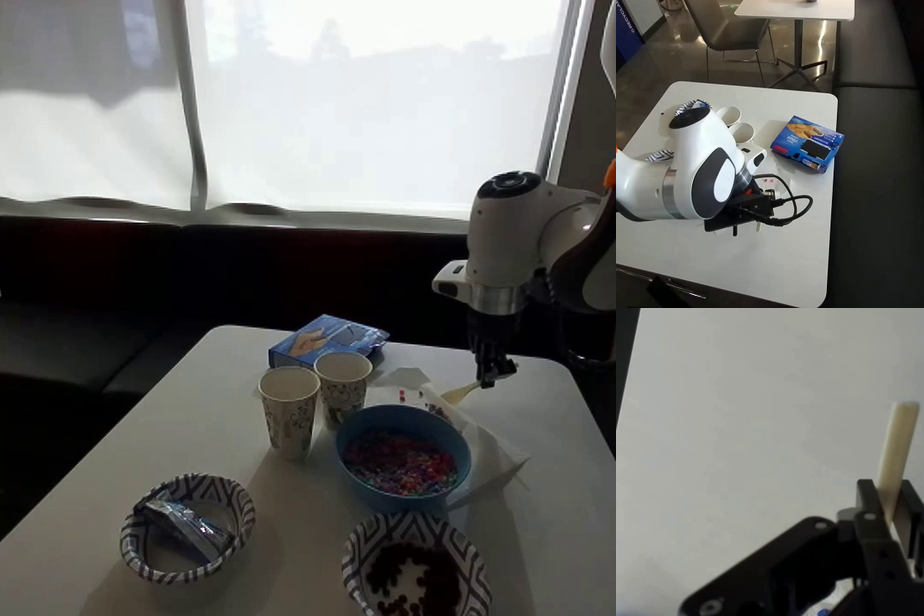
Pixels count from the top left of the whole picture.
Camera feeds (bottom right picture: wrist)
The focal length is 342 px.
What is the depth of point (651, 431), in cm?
23.9
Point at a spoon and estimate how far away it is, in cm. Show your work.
Location: (898, 444)
Endpoints: (881, 458), (905, 464)
Apparent size = √((905 − 881)² + (464 − 458)²) = 25 px
Real size ≈ 1.1 cm
Distance = focal length × real size / apparent size = 342 × 1.1 / 25 = 15.0 cm
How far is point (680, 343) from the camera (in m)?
0.22
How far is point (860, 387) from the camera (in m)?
0.20
